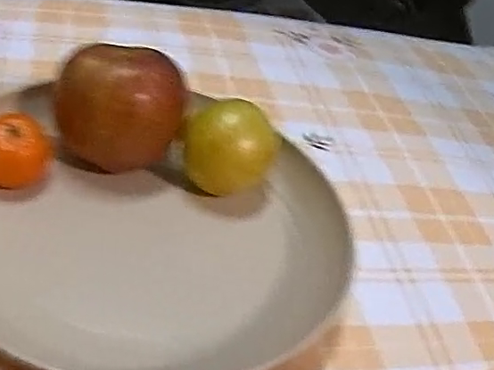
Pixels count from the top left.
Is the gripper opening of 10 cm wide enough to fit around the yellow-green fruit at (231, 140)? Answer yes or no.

yes

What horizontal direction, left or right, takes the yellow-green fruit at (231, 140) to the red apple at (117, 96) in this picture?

left

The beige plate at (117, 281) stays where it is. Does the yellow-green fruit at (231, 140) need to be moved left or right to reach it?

left

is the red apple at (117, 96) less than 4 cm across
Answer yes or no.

no

